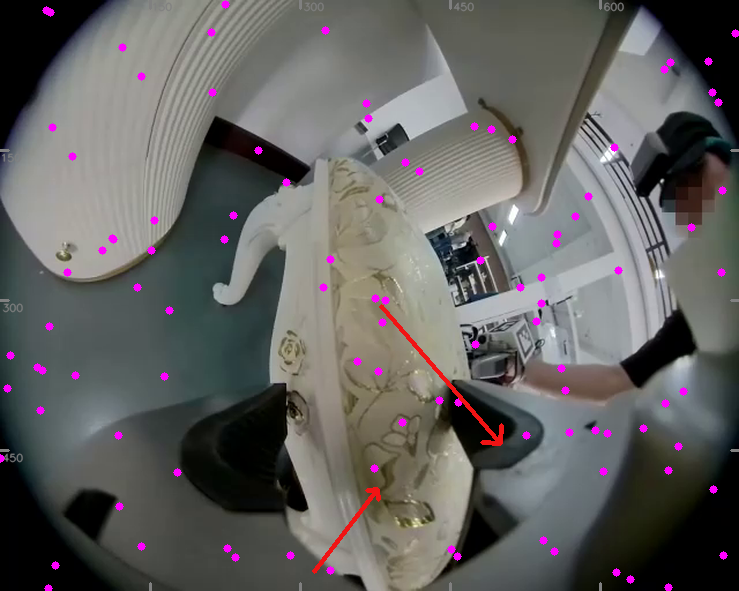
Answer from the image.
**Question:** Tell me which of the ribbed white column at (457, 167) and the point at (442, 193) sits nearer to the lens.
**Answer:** the ribbed white column at (457, 167)

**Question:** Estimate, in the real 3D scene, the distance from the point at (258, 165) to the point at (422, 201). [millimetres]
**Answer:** approx. 647 millimetres

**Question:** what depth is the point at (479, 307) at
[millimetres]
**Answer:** approx. 1801 millimetres

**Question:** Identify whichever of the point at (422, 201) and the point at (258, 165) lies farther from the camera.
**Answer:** the point at (258, 165)

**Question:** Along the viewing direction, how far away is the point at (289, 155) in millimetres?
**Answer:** approx. 534 millimetres

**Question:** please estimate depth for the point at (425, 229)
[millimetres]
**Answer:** approx. 526 millimetres

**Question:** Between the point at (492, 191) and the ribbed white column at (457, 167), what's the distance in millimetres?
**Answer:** approx. 133 millimetres

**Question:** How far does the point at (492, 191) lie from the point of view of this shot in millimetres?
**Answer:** approx. 376 millimetres

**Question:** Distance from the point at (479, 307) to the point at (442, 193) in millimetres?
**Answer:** approx. 1804 millimetres

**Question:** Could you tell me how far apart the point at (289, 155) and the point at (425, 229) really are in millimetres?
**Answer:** approx. 599 millimetres

